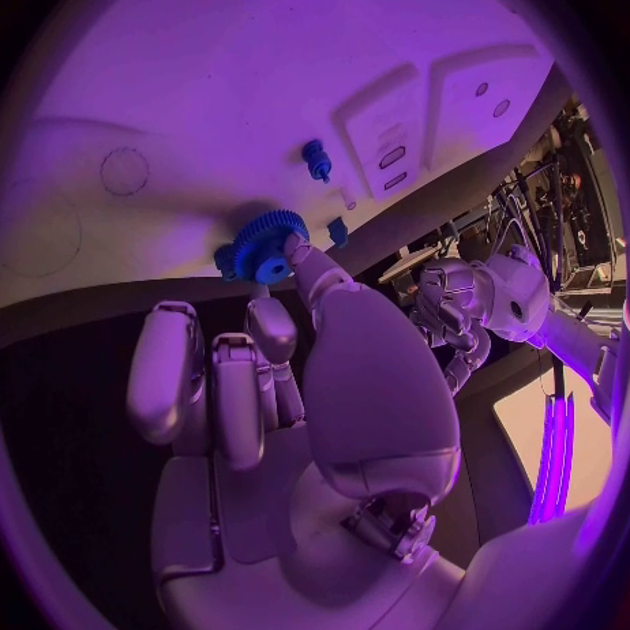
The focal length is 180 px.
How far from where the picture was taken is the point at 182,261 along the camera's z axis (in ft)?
0.411

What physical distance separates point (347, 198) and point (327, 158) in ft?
0.189

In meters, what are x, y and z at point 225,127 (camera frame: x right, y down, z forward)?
(-0.040, -0.069, 0.061)

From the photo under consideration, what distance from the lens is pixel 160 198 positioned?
0.069m

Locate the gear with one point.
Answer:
[269, 246]

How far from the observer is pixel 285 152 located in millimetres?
91

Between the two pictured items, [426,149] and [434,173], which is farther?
[434,173]

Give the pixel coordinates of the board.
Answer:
(191, 102)

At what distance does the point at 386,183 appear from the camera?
15.1 cm

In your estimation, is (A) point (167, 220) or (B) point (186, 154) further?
(A) point (167, 220)

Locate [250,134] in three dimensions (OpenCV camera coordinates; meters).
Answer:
(-0.031, -0.072, 0.071)

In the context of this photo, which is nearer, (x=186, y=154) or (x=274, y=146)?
(x=186, y=154)

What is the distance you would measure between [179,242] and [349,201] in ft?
0.455

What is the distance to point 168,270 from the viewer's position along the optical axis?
0.124 meters

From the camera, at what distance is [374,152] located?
0.107 metres

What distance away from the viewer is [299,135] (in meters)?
0.085

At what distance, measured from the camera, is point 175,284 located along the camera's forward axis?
168mm

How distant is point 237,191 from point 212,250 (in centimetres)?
5.6

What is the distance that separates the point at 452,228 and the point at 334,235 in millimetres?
1312
